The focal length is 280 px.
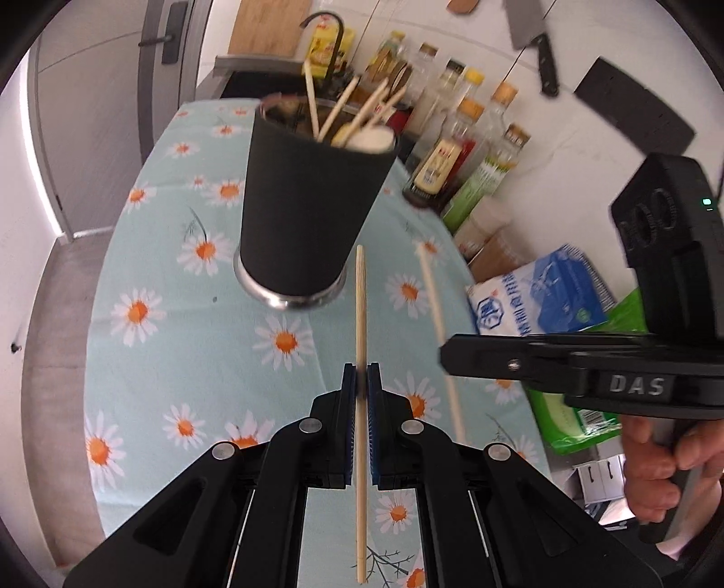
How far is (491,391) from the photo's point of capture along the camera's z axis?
28.9 centimetres

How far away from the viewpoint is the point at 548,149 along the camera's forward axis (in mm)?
292

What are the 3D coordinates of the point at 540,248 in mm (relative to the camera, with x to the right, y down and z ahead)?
(252, -77, 338)

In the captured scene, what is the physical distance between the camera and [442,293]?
34.4 cm

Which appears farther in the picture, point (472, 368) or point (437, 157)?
point (437, 157)

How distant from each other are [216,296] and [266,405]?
4.43 inches

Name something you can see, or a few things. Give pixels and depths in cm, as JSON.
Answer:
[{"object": "cup", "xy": [307, 203], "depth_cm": 16.9}]

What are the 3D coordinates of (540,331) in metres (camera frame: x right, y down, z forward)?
(0.214, 0.035, 0.290)

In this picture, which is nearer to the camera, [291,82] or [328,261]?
[328,261]

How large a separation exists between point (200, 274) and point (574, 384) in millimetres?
294

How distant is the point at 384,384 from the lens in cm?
25.1

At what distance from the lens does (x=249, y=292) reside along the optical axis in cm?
25.1

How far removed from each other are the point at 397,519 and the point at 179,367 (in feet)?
0.729

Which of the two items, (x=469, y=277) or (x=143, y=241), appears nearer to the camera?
(x=143, y=241)

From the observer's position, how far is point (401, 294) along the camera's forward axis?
0.319 m

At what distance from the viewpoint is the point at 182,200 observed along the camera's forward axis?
11.04 inches

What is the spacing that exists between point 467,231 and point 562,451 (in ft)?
1.121

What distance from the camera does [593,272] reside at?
0.251m
